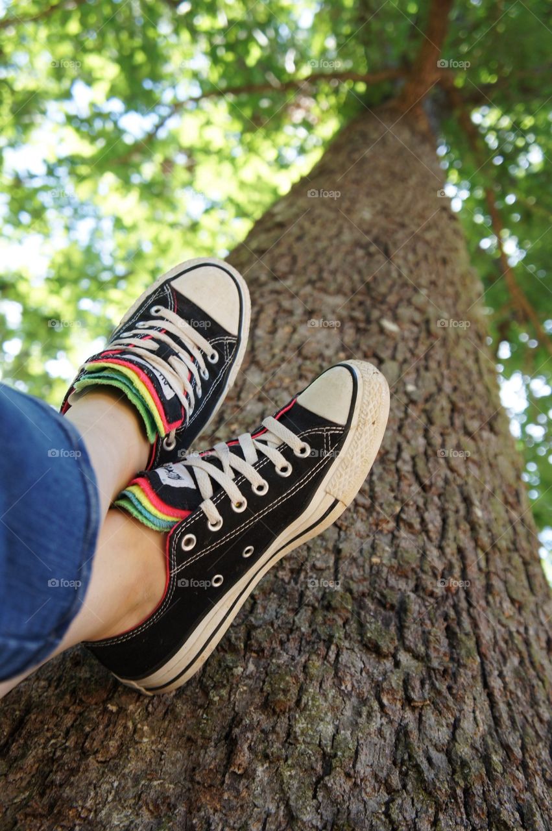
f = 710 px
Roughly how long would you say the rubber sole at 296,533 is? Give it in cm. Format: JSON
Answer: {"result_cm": 25.0}
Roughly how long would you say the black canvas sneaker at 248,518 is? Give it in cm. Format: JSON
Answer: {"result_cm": 25.0}
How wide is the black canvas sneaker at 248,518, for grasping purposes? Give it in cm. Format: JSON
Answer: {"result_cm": 9.0}
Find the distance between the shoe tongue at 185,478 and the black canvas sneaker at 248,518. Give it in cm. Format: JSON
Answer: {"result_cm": 4.6}
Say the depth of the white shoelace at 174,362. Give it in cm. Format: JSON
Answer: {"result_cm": 49.8}
